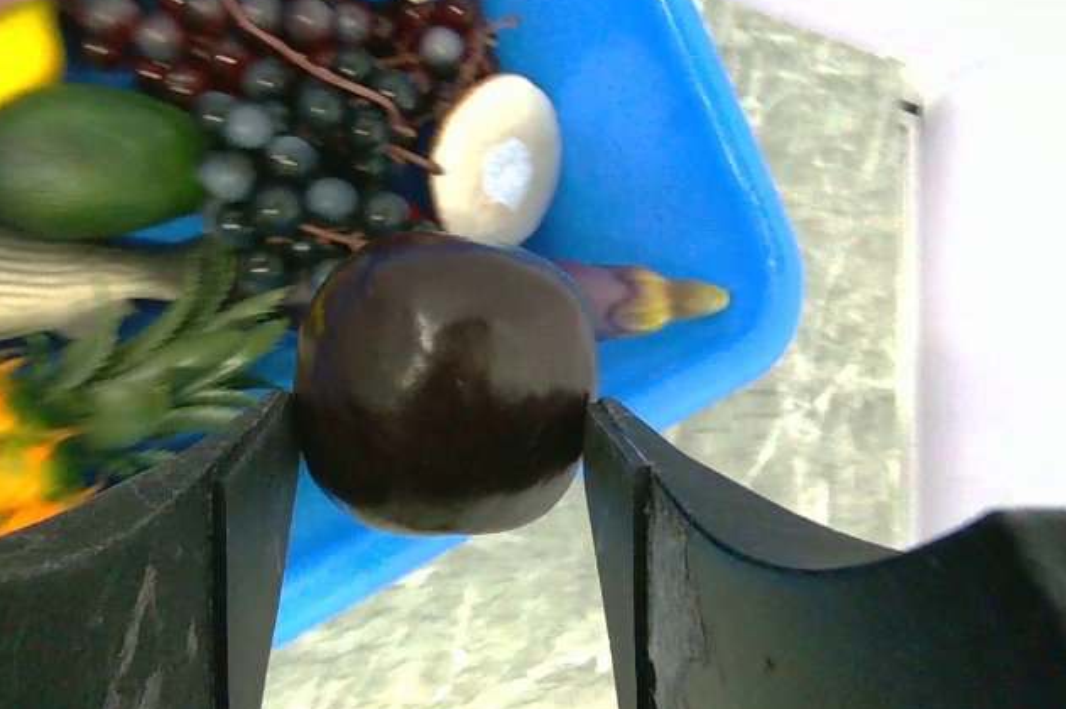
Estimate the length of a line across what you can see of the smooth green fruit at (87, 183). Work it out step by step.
Actual size ~ 5.6 cm
Opposite edges: (87, 85), (87, 238)
Apparent size = 238 - 85 = 153 px
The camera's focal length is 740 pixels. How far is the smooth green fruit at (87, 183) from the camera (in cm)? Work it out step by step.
Distance from the camera = focal length * actual size / apparent size = 740 * 5.6 / 153 = 27.1 cm
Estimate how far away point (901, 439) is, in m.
0.454
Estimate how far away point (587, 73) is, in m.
0.319
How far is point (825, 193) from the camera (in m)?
0.457
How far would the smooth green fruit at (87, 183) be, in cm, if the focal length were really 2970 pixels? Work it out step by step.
Distance from the camera = focal length * actual size / apparent size = 2970 * 5.6 / 153 = 108.7 cm
